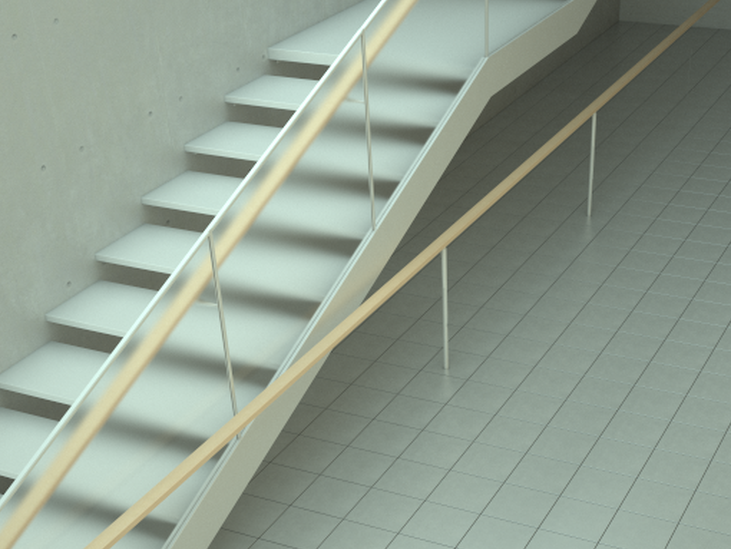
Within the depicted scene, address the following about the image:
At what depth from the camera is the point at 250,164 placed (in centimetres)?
852

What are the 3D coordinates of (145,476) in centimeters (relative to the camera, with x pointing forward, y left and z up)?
(520, 94, -86)

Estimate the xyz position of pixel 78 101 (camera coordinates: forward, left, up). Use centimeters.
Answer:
(694, 153, 88)

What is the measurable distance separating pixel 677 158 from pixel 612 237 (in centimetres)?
184

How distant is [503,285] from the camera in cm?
878

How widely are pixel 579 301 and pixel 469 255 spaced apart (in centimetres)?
111

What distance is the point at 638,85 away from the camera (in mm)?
12914

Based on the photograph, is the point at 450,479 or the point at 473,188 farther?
the point at 473,188

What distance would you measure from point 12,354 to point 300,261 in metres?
1.72

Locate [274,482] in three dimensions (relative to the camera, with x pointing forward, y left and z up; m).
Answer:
(6.64, 0.50, -1.14)

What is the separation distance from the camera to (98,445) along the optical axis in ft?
16.1

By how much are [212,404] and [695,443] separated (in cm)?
283

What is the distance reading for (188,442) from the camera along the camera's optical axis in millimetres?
5462

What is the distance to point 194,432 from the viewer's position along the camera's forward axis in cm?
549

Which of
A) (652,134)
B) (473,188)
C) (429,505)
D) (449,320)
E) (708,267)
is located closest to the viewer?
(429,505)

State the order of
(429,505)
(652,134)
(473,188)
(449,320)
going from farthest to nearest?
(652,134) > (473,188) > (449,320) > (429,505)

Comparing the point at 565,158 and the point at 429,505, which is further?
the point at 565,158

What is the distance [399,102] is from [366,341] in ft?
6.01

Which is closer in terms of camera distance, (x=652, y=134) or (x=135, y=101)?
(x=135, y=101)

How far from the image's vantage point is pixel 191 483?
18.1 feet

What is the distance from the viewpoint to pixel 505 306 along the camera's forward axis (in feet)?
27.9

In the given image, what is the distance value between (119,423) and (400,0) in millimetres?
2871

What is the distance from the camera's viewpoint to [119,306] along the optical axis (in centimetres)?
691
